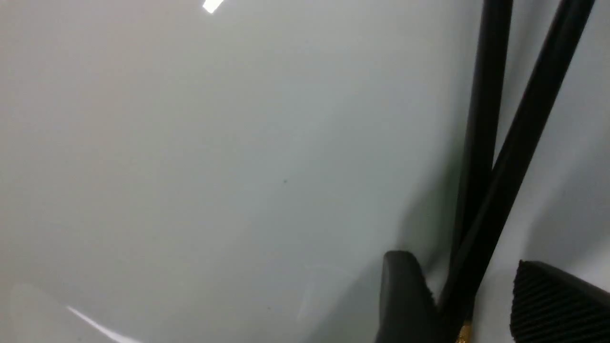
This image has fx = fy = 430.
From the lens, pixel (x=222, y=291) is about 13 centimeters away.
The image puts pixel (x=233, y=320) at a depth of 13 centimeters.
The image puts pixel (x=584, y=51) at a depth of 11 centimeters.
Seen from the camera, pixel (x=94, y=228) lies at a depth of 12 centimeters.
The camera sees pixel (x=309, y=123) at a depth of 11 centimeters.
